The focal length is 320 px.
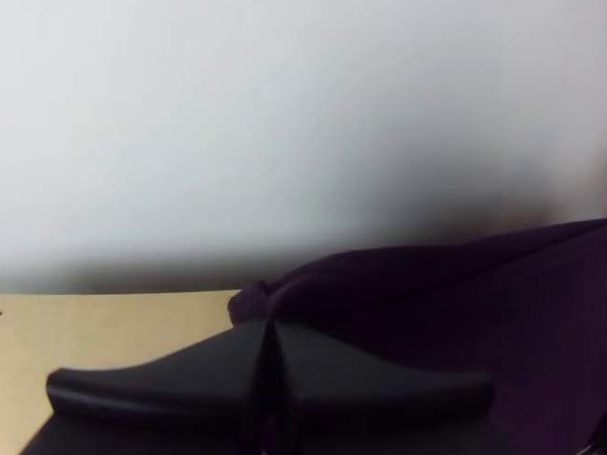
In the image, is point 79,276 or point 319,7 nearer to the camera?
point 319,7

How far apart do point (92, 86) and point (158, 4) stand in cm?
10.3

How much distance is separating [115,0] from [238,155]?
20.4cm

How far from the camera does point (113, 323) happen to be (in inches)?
9.43

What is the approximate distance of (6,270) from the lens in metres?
0.348

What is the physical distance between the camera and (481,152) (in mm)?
378

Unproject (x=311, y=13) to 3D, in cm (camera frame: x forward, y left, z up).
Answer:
(24.7, -1.3, 19.4)

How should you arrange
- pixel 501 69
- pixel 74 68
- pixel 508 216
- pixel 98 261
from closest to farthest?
pixel 74 68, pixel 501 69, pixel 98 261, pixel 508 216

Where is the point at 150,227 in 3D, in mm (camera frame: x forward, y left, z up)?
(359, 183, 1)

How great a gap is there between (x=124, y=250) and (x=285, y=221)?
21.3 cm

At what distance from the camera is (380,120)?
32.9 centimetres

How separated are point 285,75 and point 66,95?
0.727ft

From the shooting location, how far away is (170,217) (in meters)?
0.357

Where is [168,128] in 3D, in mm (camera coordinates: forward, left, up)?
(291, 132, 100)

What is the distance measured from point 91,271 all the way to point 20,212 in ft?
0.446

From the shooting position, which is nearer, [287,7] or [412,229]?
[287,7]

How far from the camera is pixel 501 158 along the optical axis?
0.389 meters

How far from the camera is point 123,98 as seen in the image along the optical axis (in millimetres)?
260

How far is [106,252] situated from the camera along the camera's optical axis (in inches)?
14.51

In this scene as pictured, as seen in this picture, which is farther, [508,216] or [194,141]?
[508,216]

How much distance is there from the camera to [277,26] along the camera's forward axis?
0.251 metres

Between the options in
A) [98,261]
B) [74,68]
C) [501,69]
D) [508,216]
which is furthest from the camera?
[508,216]

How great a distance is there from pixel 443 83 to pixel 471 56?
51 millimetres
